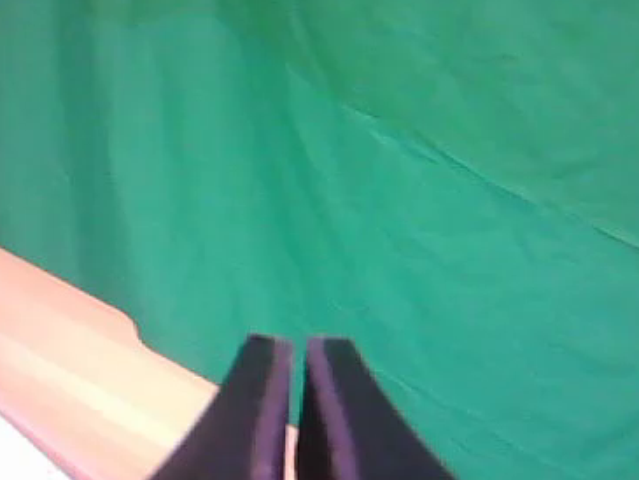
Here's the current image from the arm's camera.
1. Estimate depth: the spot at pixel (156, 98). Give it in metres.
Around 0.936 metres
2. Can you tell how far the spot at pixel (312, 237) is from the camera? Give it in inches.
Around 37.5 inches
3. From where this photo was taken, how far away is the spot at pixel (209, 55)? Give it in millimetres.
Around 901 millimetres
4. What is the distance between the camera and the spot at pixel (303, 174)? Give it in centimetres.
Around 93.4 centimetres
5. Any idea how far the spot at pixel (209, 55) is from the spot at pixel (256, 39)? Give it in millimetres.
Around 53 millimetres
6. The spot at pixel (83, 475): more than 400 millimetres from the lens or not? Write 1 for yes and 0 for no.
1
